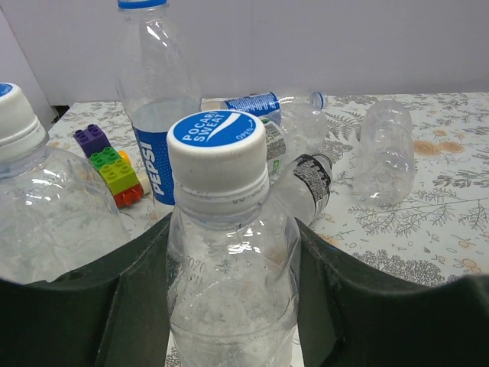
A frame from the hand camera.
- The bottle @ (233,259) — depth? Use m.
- 0.089 meters
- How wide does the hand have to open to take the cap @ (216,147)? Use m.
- 0.026 meters
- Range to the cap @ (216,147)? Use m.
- 0.075 meters
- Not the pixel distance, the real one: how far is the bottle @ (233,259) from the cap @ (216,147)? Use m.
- 0.035 meters
